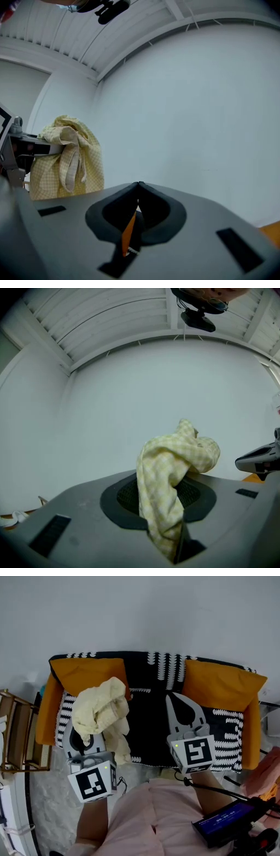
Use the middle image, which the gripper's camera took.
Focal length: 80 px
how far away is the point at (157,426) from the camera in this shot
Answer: 0.612 m
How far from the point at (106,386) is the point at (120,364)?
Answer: 0.395 m
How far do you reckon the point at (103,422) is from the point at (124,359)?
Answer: 0.920 m
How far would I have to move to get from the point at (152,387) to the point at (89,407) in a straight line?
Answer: 0.685 m
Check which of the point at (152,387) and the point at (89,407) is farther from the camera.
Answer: The point at (89,407)
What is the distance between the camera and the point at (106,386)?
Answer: 0.856 m
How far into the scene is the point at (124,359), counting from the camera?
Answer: 0.954 m
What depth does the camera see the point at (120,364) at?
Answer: 0.930 m
